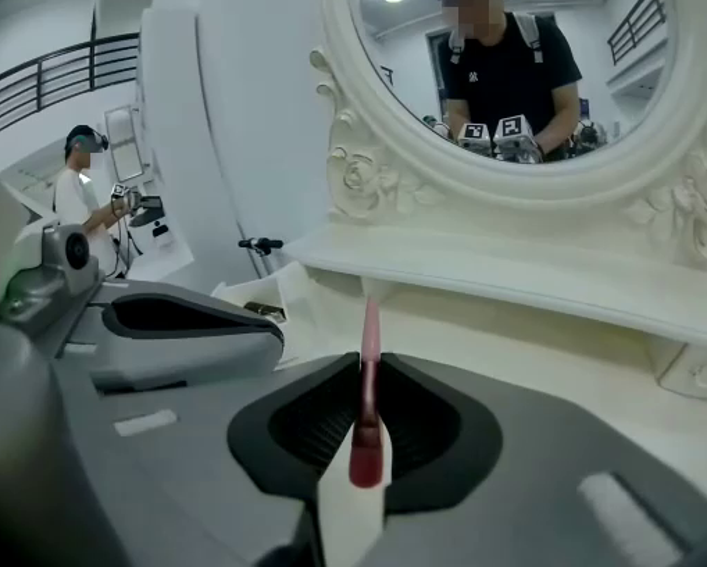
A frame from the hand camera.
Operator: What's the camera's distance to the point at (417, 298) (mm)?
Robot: 321
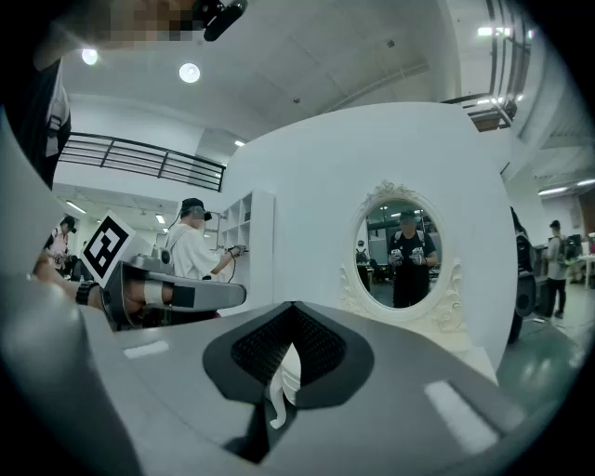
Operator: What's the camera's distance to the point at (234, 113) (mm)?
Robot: 3445
